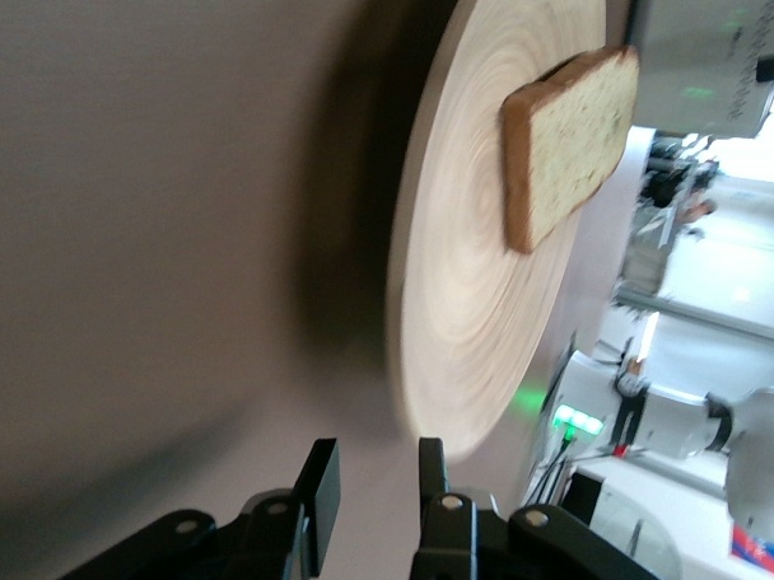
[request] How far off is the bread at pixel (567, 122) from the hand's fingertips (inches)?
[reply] 10
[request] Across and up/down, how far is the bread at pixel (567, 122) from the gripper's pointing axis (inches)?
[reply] right by 4, then up by 6
